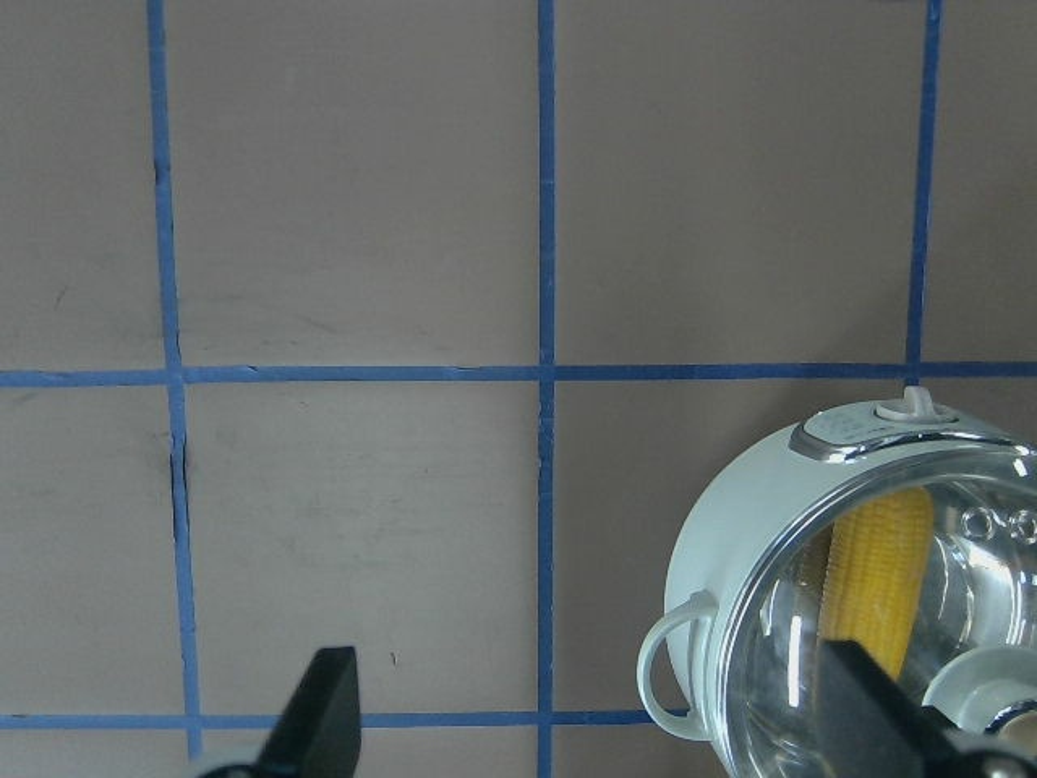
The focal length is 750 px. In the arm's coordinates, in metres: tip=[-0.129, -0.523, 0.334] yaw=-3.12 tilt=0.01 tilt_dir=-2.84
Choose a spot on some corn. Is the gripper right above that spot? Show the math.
Corn: at (880, 542)
Where the gripper would land: (537, 427)
Error right in the picture ≈ 0.185 m
Error up in the picture ≈ -0.052 m
Picture right, in the arm's axes = (cos(yaw), sin(yaw)) = (cos(-3.12), sin(-3.12)) = (-1.000, -0.022)
Picture up, in the arm's axes = (-sin(yaw), cos(yaw)) = (0.022, -1.000)
Move = error right × picture right + error up × picture up = 0.185 × (-1.000, -0.022) + (-0.052) × (0.022, -1.000) = (-0.186, 0.048) m
New position = tip + move = (-0.129, -0.523) + (-0.186, 0.048) = (-0.315, -0.475) m
Distance to move = √((-0.186)² + 0.048²) = 0.192 m
Lined up (within 0.02 m)? 0.192 ≥ 0.02, so no
